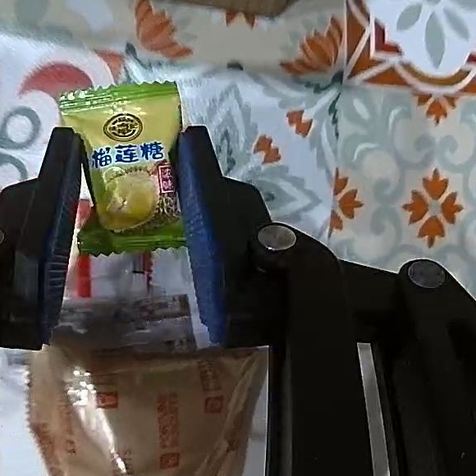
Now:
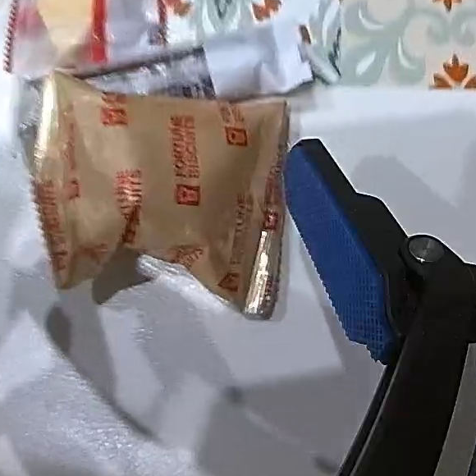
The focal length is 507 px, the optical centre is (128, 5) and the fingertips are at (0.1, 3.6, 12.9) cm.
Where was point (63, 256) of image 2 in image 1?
[60, 474]
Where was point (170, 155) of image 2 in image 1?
[156, 431]
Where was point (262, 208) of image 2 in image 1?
[227, 444]
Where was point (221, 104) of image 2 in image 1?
[202, 366]
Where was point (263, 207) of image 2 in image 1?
[227, 443]
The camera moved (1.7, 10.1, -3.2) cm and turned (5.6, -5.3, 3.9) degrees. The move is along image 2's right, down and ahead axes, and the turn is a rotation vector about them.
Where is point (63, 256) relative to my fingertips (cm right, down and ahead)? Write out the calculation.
Match in image 1: (60, 474)
Lens distortion: too large to triangulate
Estimated depth ≈ 13.3 cm
Right of the camera ≈ -1.9 cm
Down from the camera ≈ 7.2 cm
Offset = (right, down, depth) − fingertips = (-1.9, 7.2, 13.3) − (0.1, 3.6, 12.9) = (-2.0, 3.6, 0.4) cm
Between the fingers? no
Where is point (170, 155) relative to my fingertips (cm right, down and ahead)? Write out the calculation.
Match in image 1: (156, 431)
Lens distortion: too large to triangulate
Estimated depth ≈ 13.3 cm
Right of the camera ≈ 1.2 cm
Down from the camera ≈ 4.1 cm
Offset = (right, down, depth) − fingertips = (1.2, 4.1, 13.3) − (0.1, 3.6, 12.9) = (1.1, 0.5, 0.4) cm
Between the fingers? yes
